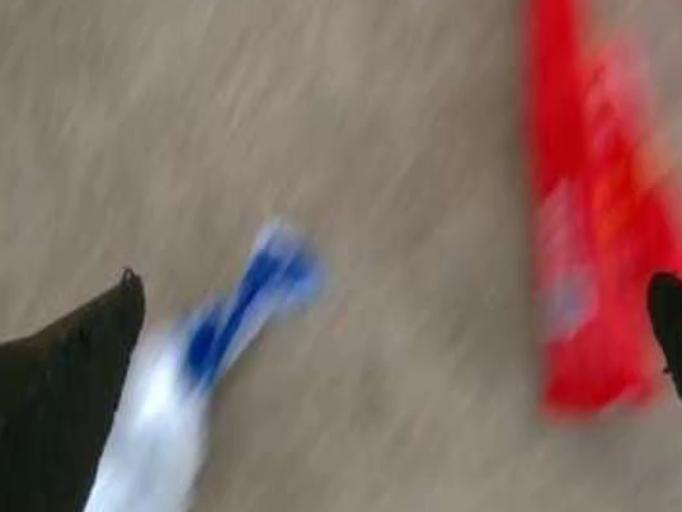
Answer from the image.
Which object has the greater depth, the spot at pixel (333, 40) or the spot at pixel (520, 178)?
The spot at pixel (333, 40) is deeper.
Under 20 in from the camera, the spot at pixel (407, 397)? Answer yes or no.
yes
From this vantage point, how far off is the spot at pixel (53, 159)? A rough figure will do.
I'd say 15 in.
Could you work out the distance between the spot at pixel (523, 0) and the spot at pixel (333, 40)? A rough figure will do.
4 in
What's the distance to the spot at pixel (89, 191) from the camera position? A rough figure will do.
The spot at pixel (89, 191) sits about 15 in away.
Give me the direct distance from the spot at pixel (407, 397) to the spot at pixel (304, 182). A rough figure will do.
About 4 in apart.
